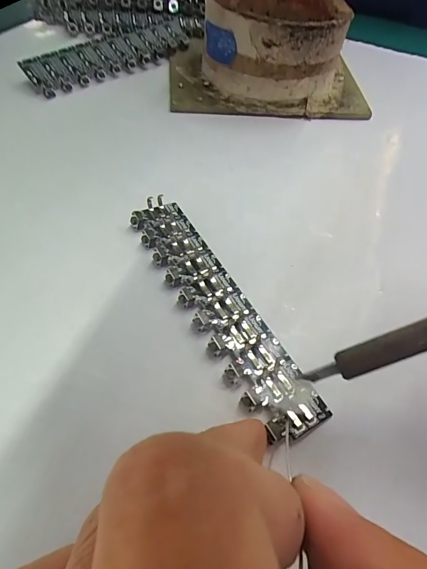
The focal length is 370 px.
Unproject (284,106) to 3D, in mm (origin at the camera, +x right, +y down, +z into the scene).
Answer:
(42, -105, 221)

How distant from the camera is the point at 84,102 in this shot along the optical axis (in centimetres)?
21.6

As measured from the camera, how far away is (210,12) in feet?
0.67

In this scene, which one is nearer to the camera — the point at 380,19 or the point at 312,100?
the point at 312,100

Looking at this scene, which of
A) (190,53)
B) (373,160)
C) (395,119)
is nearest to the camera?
(190,53)

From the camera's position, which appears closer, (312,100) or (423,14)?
(312,100)

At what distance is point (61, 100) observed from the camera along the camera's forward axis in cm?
21.2

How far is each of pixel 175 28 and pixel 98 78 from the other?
0.07 metres

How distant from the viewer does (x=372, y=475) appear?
0.377 feet

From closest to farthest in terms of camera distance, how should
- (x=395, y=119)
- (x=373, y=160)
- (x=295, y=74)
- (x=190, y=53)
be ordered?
(x=295, y=74), (x=190, y=53), (x=395, y=119), (x=373, y=160)

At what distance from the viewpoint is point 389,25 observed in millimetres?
327

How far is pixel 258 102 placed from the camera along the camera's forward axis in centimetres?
21.8

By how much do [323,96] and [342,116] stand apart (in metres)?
0.02

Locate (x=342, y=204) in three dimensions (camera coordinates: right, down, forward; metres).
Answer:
(0.136, -0.084, 0.395)

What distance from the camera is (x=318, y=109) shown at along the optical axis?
22.4 centimetres

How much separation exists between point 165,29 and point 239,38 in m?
0.08

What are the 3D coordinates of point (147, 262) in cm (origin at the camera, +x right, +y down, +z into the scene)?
(-2.7, -0.9, 15.3)

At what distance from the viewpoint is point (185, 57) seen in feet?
0.81

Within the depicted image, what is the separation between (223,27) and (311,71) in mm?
53

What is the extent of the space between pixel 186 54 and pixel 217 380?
222mm

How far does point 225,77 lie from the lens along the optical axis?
218mm

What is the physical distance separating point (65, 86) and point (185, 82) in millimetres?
69

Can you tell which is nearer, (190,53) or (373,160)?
(190,53)
